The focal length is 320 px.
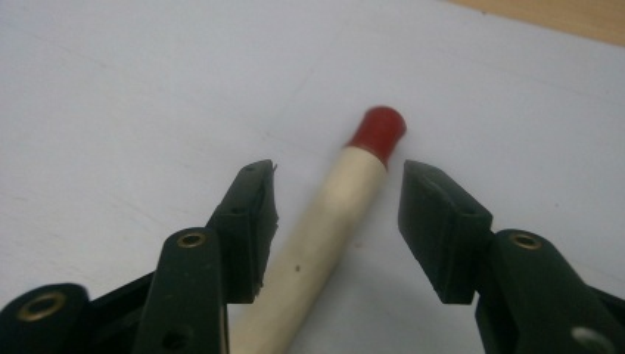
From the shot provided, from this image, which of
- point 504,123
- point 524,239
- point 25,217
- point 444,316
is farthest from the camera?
point 504,123

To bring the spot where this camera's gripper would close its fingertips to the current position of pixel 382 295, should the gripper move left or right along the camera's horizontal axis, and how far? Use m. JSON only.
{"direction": "right", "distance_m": 0.021}

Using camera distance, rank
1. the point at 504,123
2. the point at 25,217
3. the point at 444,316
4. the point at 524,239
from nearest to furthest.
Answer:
the point at 524,239 → the point at 444,316 → the point at 25,217 → the point at 504,123

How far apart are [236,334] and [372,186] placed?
7.6 centimetres

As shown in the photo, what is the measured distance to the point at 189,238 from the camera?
7.0cm

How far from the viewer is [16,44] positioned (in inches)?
8.22

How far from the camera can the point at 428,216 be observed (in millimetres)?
83

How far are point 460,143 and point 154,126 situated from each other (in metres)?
0.167

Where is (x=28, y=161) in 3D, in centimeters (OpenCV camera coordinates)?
(-14.9, -0.8, 16.7)

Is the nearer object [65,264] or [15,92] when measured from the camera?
[65,264]

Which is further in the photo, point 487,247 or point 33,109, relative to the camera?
point 33,109

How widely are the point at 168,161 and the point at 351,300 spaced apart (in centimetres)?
11.4

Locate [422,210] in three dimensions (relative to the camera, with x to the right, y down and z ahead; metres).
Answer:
(0.029, 0.009, 0.085)

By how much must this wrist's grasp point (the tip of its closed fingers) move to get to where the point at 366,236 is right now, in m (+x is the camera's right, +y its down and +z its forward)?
(0.016, 0.021, 0.033)

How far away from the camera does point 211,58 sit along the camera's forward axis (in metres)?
0.202

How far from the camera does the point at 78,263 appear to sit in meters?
0.142

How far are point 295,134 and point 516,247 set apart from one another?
12.5 cm

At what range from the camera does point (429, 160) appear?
165 millimetres

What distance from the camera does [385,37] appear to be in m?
0.208

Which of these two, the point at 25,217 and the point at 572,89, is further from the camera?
the point at 572,89

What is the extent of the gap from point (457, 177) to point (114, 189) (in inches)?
6.75

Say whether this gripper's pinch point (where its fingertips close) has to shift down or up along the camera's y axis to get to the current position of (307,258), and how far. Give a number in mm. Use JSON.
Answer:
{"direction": "down", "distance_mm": 24}

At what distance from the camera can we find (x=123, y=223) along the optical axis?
0.151m

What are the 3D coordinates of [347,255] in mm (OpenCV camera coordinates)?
(16, 35, 142)

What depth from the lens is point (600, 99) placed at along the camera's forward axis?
0.182m

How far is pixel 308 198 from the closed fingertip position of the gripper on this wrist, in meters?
0.044

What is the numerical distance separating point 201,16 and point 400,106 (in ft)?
0.495
